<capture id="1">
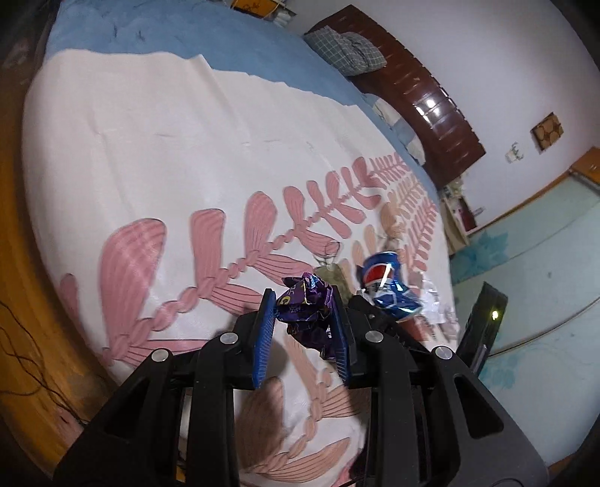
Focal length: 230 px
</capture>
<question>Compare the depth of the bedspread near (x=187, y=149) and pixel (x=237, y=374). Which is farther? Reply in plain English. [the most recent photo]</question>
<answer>Out of the bedspread near (x=187, y=149) and pixel (x=237, y=374), the one further from the camera is the bedspread near (x=187, y=149).</answer>
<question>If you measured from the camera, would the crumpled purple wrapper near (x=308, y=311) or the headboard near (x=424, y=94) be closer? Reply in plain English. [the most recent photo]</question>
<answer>When the crumpled purple wrapper near (x=308, y=311) and the headboard near (x=424, y=94) are compared by distance to the camera, the closer is the crumpled purple wrapper.</answer>
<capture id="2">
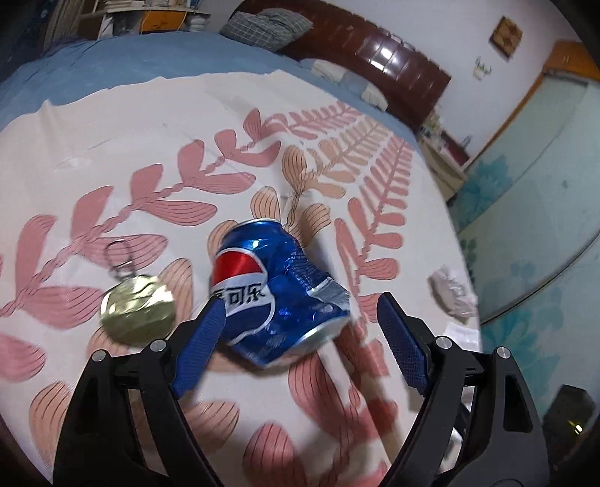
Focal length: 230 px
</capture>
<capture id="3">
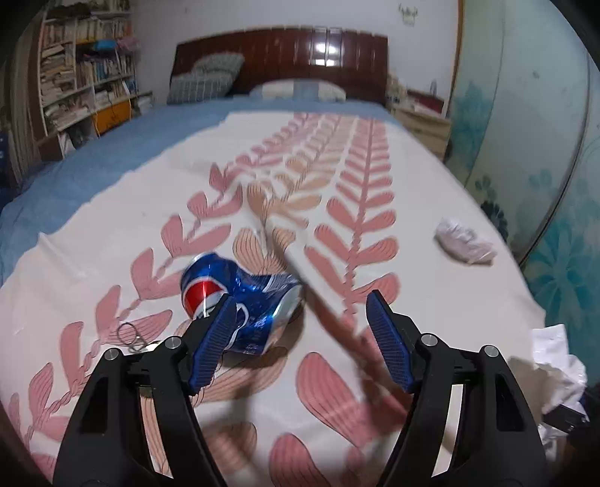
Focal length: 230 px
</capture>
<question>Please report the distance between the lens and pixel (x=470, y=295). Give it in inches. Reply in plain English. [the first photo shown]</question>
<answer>Pixel (x=470, y=295) sits 48.3in from the camera.</answer>
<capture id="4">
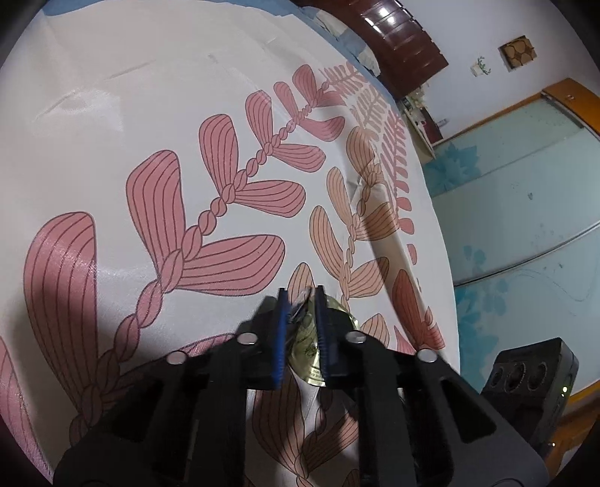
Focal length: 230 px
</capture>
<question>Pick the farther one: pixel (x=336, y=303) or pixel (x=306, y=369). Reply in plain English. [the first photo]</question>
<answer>Comparing pixel (x=336, y=303) with pixel (x=306, y=369), the object at greater depth is pixel (x=306, y=369).</answer>
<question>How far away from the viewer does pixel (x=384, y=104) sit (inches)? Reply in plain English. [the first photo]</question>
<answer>In camera coordinates, pixel (x=384, y=104) has a depth of 53.9in.</answer>
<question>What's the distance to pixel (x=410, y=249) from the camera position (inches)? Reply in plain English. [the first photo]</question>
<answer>Pixel (x=410, y=249) has a depth from the camera of 20.3in.</answer>
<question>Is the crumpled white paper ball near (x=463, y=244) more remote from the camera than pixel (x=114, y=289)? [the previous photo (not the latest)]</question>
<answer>yep</answer>
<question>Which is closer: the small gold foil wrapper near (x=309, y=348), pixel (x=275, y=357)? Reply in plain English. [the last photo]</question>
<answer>Between the small gold foil wrapper near (x=309, y=348) and pixel (x=275, y=357), the one closer to the camera is pixel (x=275, y=357).</answer>
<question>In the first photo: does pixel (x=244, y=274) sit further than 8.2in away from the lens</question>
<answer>nope</answer>
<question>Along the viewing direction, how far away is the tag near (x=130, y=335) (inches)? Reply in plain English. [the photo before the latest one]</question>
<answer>The distance from the camera to the tag near (x=130, y=335) comes out to 6.2in.</answer>
